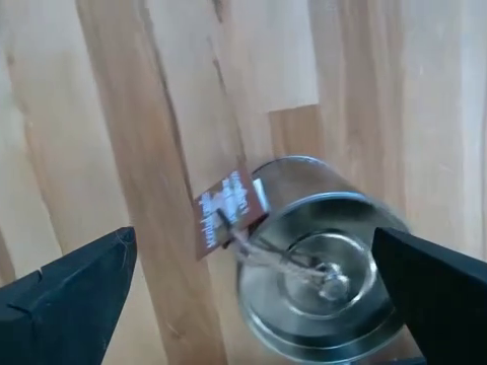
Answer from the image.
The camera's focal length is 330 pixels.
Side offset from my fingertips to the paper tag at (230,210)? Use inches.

Left 0.4 in.

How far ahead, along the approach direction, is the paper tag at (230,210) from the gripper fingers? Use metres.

~0.032 m.

